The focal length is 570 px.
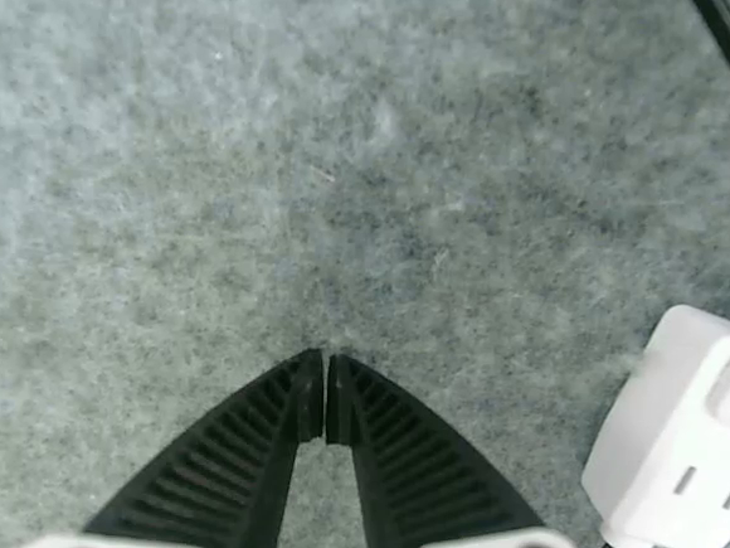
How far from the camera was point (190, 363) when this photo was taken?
125 mm

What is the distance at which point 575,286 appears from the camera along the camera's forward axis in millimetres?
124

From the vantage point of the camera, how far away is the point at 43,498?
0.133 meters

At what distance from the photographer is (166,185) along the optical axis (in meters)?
0.114

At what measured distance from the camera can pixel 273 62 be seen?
10.8cm

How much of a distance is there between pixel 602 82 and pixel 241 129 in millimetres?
71

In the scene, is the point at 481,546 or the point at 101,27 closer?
the point at 481,546

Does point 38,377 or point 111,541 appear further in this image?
point 38,377

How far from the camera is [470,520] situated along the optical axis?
83 millimetres

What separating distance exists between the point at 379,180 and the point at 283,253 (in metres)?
0.025

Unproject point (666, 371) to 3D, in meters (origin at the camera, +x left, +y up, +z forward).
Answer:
(-0.063, -0.020, 0.119)

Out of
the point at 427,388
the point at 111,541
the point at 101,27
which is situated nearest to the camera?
the point at 111,541

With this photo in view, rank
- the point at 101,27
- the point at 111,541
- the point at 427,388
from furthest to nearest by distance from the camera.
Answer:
the point at 427,388
the point at 101,27
the point at 111,541

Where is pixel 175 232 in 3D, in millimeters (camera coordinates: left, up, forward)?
(39, 8, 117)

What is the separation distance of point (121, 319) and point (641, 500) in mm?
116

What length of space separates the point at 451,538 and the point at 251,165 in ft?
0.250

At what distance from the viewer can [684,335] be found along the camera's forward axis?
118 mm

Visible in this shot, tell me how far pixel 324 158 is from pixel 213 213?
25 mm

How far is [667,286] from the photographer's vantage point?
0.124 metres

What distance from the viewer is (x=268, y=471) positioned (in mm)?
92

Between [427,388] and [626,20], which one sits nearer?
[626,20]

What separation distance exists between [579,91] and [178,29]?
0.254 ft

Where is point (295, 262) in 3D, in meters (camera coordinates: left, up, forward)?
(0.015, 0.002, 0.119)
